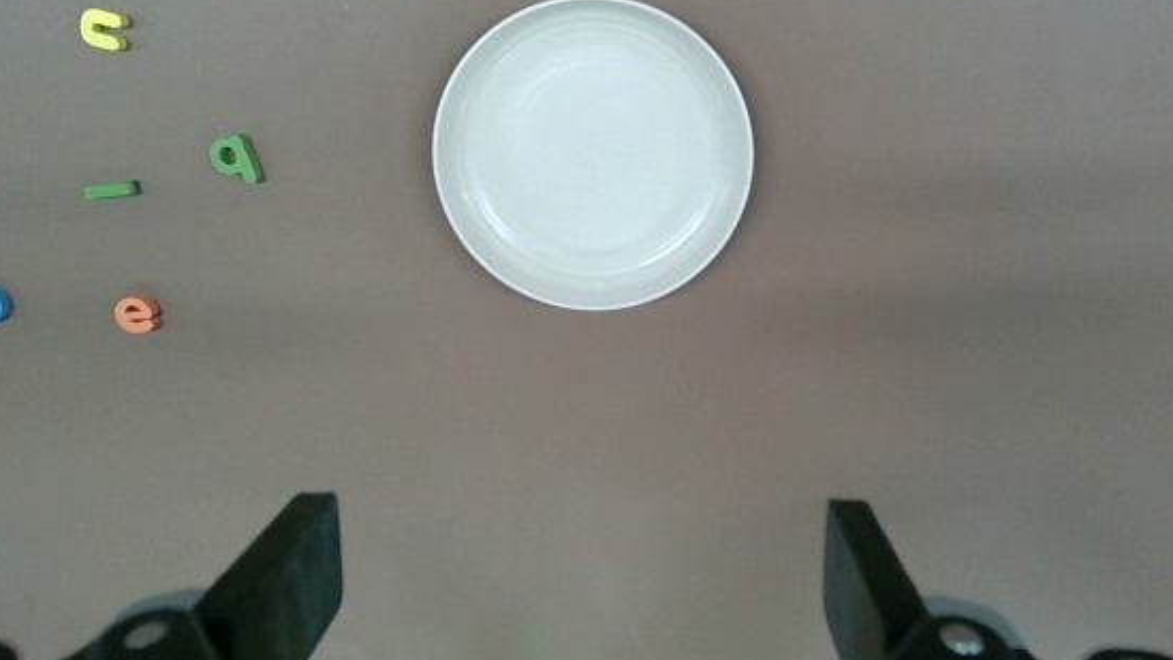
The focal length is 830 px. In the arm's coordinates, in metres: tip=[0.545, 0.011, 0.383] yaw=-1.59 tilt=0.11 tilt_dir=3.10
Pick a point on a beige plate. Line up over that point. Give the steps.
Beige plate: pixel (592, 154)
Going straight down, the gripper lands at: (622, 174)
Offset right in the image ≈ -0.018 m
Offset up in the image ≈ 0.014 m
Image right, in the arm's axes = (cos(yaw), sin(yaw)) = (cos(-1.59), sin(-1.59)) = (-0.019, -1.000)
Image up, in the arm's axes = (-sin(yaw), cos(yaw)) = (1.000, -0.019)
Move = offset right * image right + offset up * image up = -0.018 * (-0.019, -1.000) + 0.014 * (1.000, -0.019) = (0.014, 0.018) m
Target = tip + move = (0.545, 0.011) + (0.014, 0.018) = (0.559, 0.029) m
Distance to move = sqrt(0.014^2 + 0.018^2) = 0.023 m
Lined up already (within 0.02 m)? 0.023 >= 0.02, so no
